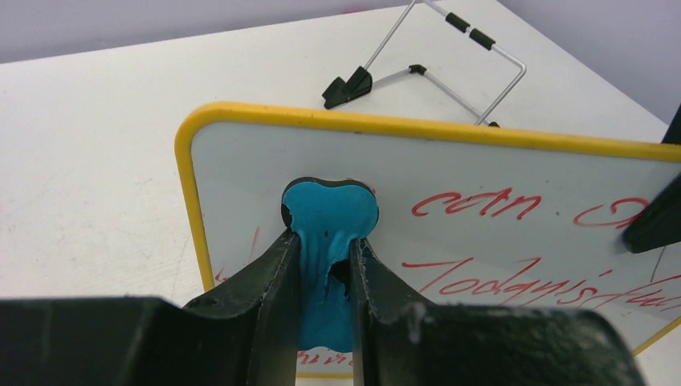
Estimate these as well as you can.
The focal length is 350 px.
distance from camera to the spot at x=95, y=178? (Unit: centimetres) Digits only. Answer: 33.2
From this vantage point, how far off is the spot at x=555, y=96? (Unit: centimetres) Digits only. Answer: 51.3
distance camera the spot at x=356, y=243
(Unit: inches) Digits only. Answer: 4.9
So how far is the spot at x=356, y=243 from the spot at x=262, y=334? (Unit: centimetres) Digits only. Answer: 6.0
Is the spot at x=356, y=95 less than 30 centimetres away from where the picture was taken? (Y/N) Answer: N
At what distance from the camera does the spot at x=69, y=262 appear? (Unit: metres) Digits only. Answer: 0.282
